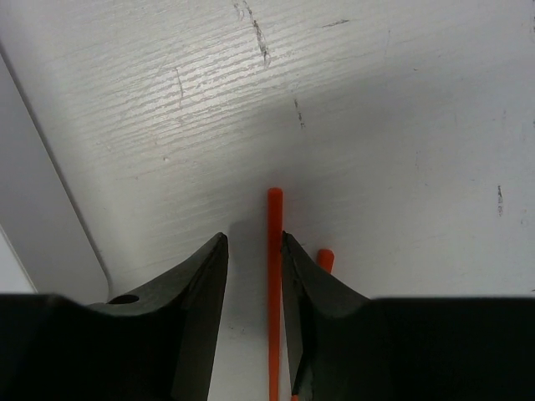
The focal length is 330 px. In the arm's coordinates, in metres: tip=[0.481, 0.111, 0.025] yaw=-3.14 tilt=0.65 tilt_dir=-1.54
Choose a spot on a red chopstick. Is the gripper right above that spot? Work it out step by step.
Red chopstick: pixel (274, 284)
Spot straight below the gripper: (255, 235)
Offset right in the image ≈ 0.010 m
Offset up in the image ≈ -0.025 m
Image right, in the arm's axes = (cos(yaw), sin(yaw)) = (cos(-3.14), sin(-3.14)) = (-1.000, -0.002)
Image up, in the arm's axes = (-sin(yaw), cos(yaw)) = (0.002, -1.000)
Move = offset right × image right + offset up × image up = 0.010 × (-1.000, -0.002) + (-0.025) × (0.002, -1.000) = (-0.010, 0.025) m
New position = tip + move = (0.481, 0.111) + (-0.010, 0.025) = (0.471, 0.136) m
Length of the move = √((-0.010)² + 0.025²) = 0.027 m
Lined up (within 0.02 m)? 0.027 ≥ 0.02, so no
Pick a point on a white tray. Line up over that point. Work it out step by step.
White tray: pixel (47, 218)
Spot straight below the gripper: (255, 235)
Offset right in the image ≈ -0.087 m
Offset up in the image ≈ 0.013 m
Image right, in the arm's axes = (cos(yaw), sin(yaw)) = (cos(-3.14), sin(-3.14)) = (-1.000, -0.002)
Image up, in the arm's axes = (-sin(yaw), cos(yaw)) = (0.002, -1.000)
Move = offset right × image right + offset up × image up = -0.087 × (-1.000, -0.002) + 0.013 × (0.002, -1.000) = (0.087, -0.013) m
New position = tip + move = (0.481, 0.111) + (0.087, -0.013) = (0.568, 0.098) m
Length of the move = √(0.087² + (-0.013)²) = 0.088 m
Already lined up (within 0.02 m)? 0.088 ≥ 0.02, so no
